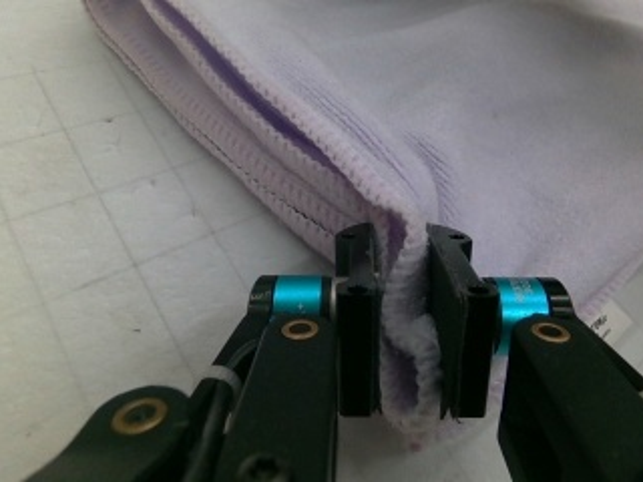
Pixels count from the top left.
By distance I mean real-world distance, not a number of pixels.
**Question:** Quick check: how far is pixel <326, 39> from pixel <561, 354>? Round it.
**Answer:** 5 inches

**Question:** What depth would a depth sensor at the camera report for pixel <47, 306>? Round it.
**Answer:** 4 inches

**Question:** How far back from the lens is pixel <543, 314>? Round it.
**Answer:** 3 inches

**Question:** Is pixel <25, 424> or pixel <105, 260> the nearer one?
**Answer:** pixel <25, 424>

**Question:** What's the straight distance from pixel <543, 314> over to pixel <25, 424>? Round it.
**Answer:** 4 inches

**Question:** Between pixel <326, 39> and pixel <95, 338>, what's closest to the camera?
**Answer:** pixel <95, 338>

